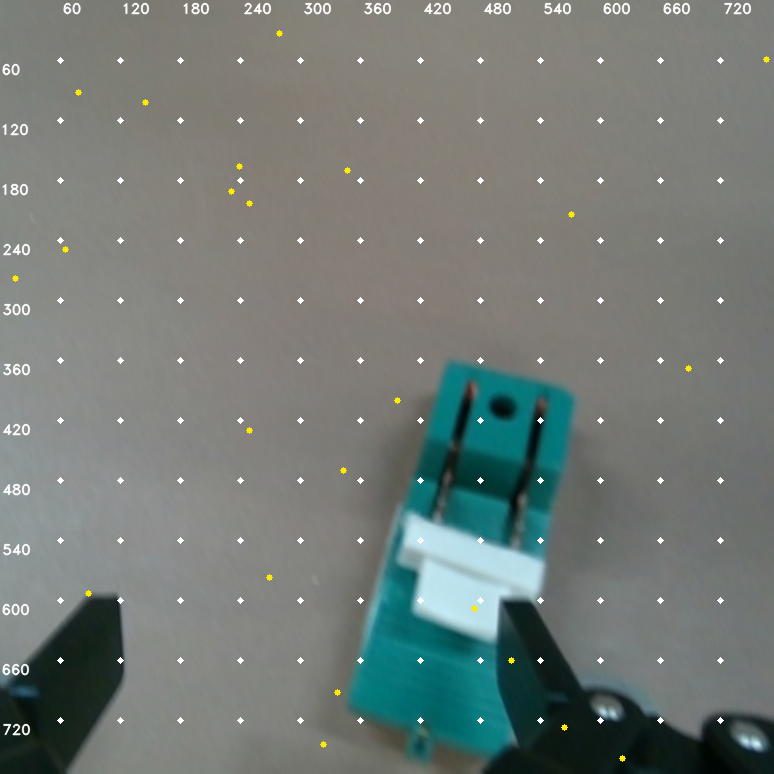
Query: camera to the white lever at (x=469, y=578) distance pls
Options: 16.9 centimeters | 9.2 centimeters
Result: 16.9 centimeters
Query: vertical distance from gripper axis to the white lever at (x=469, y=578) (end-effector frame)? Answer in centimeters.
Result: 1.3 centimeters up
